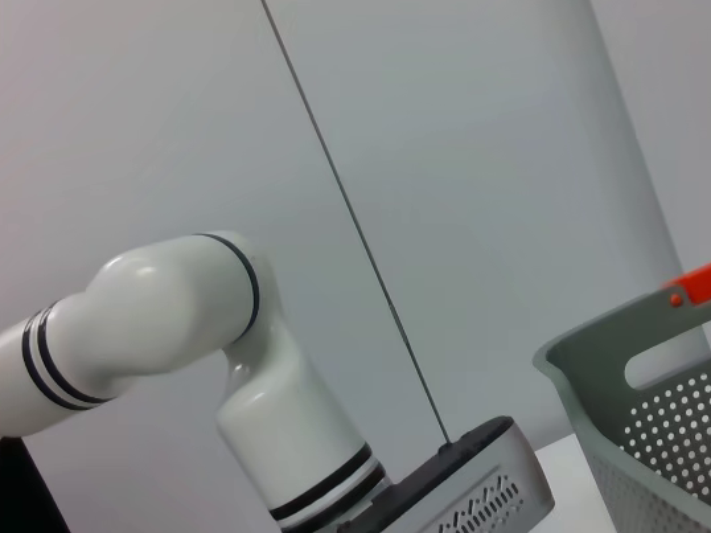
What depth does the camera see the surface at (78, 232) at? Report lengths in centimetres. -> Close to 79.9 centimetres.
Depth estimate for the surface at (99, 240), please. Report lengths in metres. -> I'd estimate 0.802 metres.
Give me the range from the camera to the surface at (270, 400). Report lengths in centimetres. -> Estimated at 41.0 centimetres.
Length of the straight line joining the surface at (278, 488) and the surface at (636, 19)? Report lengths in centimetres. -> Around 57.4 centimetres.
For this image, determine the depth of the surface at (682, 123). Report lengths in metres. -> It's roughly 0.772 metres from the lens.
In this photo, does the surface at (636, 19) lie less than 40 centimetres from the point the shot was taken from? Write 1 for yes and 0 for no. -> 0
